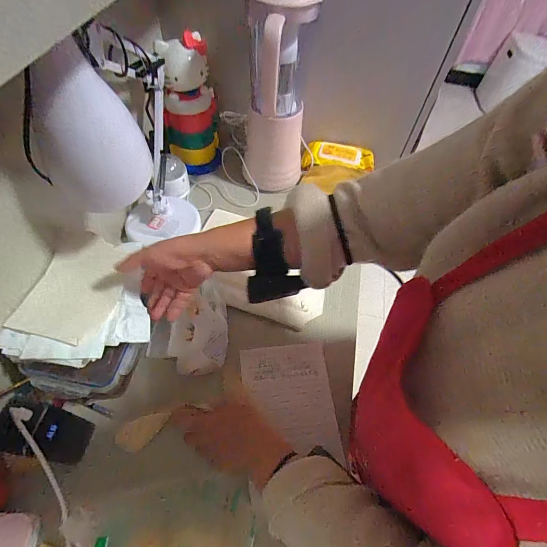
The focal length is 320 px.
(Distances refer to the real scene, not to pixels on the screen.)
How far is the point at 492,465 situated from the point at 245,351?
394mm

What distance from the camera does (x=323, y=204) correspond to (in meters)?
0.39

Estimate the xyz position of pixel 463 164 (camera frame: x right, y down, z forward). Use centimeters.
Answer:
(17.5, -9.9, 30.6)

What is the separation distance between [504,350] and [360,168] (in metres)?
0.65

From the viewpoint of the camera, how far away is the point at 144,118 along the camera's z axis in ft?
2.11

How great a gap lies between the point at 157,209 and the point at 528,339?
0.60 meters

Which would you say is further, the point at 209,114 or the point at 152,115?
the point at 209,114

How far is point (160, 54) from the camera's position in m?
0.60

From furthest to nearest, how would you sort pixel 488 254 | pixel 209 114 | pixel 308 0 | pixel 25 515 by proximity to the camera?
pixel 209 114 > pixel 308 0 > pixel 25 515 > pixel 488 254

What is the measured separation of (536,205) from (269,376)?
412 millimetres

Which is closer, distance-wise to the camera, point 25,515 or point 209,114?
point 25,515

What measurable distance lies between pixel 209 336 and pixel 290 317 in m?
0.16

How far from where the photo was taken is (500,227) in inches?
8.36

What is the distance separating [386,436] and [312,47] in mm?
625

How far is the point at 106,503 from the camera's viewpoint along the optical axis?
363mm

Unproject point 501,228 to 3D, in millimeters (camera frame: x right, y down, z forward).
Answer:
(147, -28, 212)

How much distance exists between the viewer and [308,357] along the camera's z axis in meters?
0.53

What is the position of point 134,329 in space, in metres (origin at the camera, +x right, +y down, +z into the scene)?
(-0.186, 0.077, 0.432)

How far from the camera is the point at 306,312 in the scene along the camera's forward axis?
576 mm

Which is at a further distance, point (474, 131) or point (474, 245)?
point (474, 131)

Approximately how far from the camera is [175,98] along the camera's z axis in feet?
2.18

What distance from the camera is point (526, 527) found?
151 mm

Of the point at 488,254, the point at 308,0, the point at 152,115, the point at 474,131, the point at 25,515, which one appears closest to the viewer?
the point at 488,254
